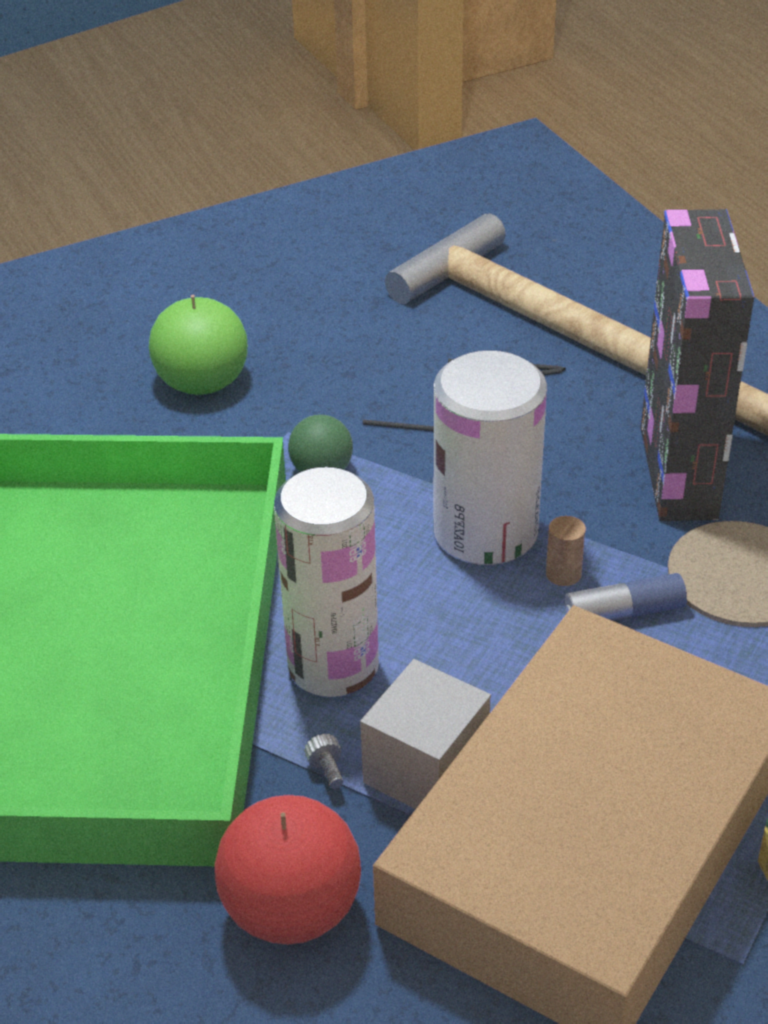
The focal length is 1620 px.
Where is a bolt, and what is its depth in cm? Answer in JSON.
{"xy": [325, 757], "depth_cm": 87.6}
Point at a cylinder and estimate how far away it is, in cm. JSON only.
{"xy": [565, 550], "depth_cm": 97.0}
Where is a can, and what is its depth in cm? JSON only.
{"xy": [488, 456], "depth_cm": 94.2}
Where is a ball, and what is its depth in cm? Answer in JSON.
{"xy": [320, 444], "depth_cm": 103.9}
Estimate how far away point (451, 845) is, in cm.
78.5
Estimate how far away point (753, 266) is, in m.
2.591
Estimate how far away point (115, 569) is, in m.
1.004
